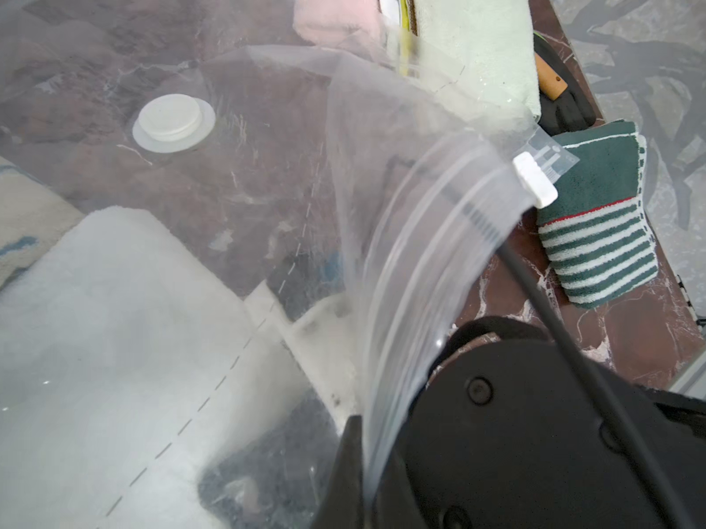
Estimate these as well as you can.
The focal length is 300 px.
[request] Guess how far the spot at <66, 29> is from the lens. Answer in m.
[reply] Around 0.243 m.
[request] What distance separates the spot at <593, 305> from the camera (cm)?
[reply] It's about 31.1 cm away.
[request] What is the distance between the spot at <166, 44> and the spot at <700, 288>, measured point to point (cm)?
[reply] Roughly 77.9 cm in a straight line.
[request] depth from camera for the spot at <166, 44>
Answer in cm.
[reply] The spot at <166, 44> sits about 26.3 cm away.
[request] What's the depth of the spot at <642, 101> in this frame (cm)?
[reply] Approximately 44.7 cm.
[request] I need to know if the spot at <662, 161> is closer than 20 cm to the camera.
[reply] No
